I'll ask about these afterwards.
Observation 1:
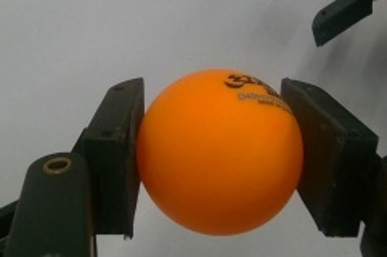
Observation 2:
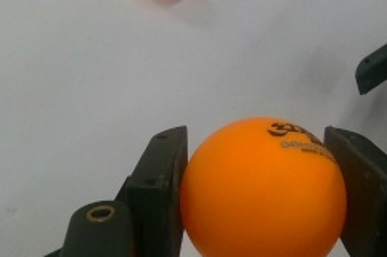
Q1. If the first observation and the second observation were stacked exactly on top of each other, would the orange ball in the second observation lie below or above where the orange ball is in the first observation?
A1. below

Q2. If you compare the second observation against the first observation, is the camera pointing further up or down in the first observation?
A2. down

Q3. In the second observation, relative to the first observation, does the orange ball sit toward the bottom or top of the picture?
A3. bottom

